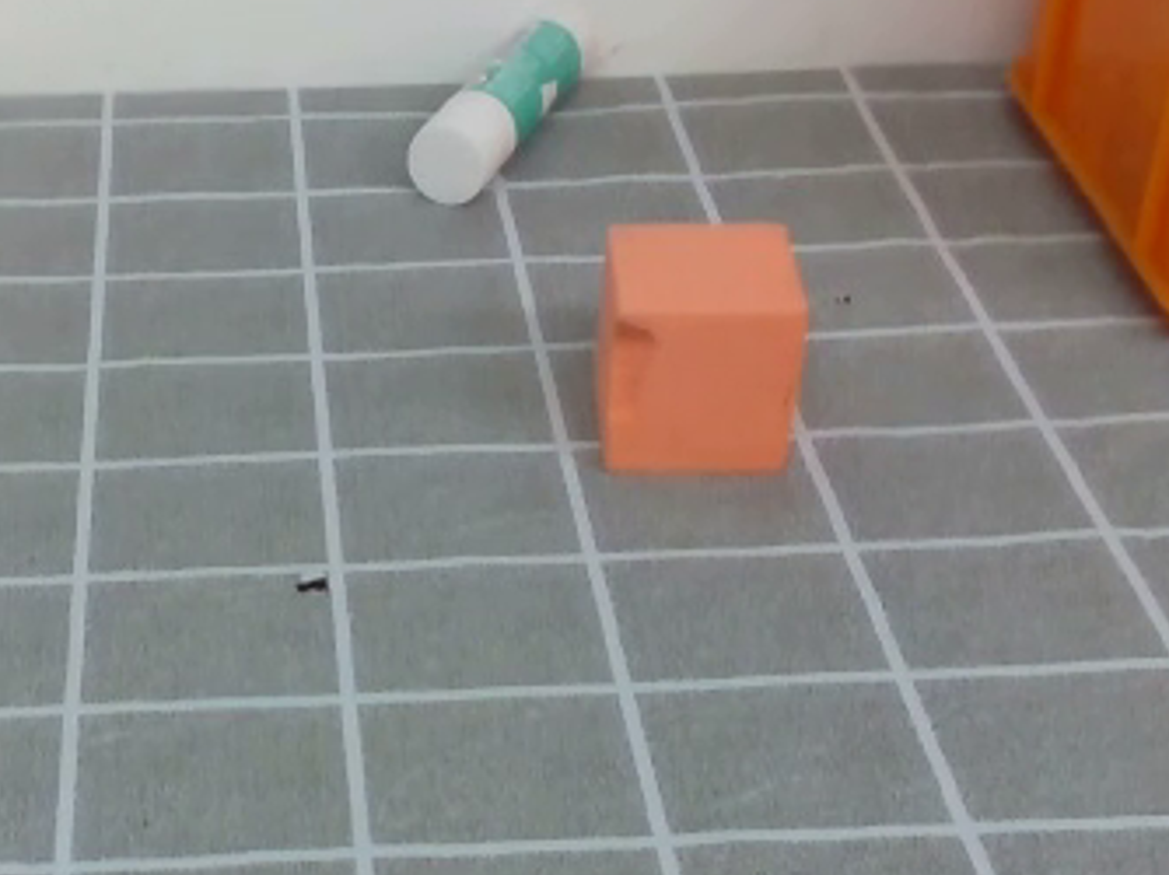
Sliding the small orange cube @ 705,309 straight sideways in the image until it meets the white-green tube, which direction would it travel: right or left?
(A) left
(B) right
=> (A) left
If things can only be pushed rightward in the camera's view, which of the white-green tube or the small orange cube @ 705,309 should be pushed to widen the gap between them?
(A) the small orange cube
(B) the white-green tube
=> (A) the small orange cube
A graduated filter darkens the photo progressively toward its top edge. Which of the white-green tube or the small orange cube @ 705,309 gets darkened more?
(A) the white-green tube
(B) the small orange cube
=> (A) the white-green tube
